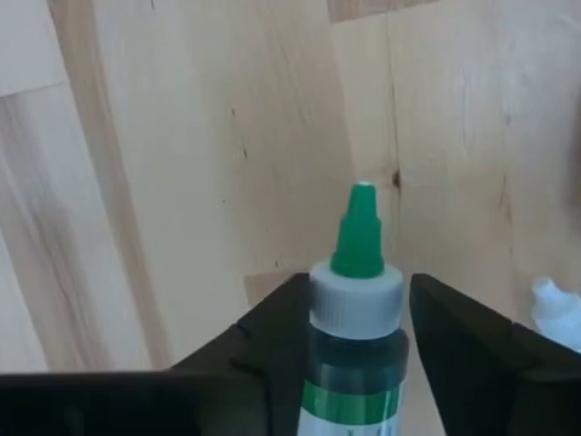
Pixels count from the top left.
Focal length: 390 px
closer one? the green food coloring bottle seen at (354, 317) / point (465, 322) Point (465, 322).
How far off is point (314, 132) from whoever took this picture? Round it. 12 centimetres.
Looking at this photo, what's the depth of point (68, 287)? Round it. 15 centimetres.
